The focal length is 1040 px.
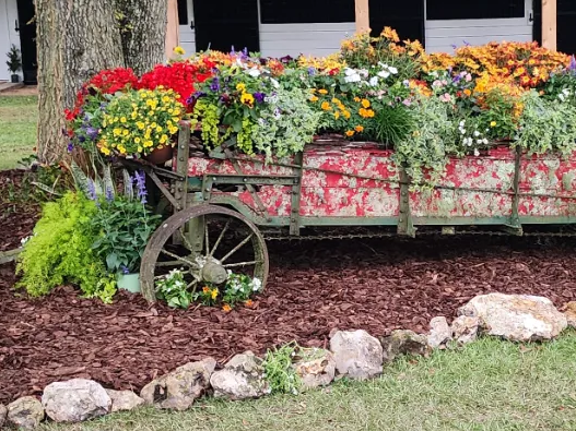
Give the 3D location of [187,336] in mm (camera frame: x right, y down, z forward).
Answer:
(-447, 538, 4621)

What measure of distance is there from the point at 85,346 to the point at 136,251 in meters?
0.73

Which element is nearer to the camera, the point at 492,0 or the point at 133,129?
the point at 133,129

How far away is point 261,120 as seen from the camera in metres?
5.14

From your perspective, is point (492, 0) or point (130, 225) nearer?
point (130, 225)

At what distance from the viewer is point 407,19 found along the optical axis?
1808 cm

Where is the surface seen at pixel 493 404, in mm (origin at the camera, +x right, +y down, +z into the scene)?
(789, 729, 4122)

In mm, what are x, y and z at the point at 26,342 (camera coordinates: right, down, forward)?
(-1153, 560, 4548)

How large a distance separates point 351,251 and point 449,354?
64.0 inches

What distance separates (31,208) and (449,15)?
41.8 feet

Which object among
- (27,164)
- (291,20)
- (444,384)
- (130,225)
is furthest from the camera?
(291,20)

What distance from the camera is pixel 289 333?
15.2ft

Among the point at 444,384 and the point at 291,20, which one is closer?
the point at 444,384

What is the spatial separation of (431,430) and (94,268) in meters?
2.02

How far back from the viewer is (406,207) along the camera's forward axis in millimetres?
5478

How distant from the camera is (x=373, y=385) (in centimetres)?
431

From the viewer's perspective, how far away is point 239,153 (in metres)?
5.26

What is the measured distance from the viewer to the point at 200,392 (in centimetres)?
415

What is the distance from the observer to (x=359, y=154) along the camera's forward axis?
5.40 meters

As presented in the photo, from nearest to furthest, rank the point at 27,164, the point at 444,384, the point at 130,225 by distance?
1. the point at 444,384
2. the point at 130,225
3. the point at 27,164

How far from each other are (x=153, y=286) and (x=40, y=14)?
2286mm

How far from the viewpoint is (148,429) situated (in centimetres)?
387

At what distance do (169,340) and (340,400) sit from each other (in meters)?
0.85
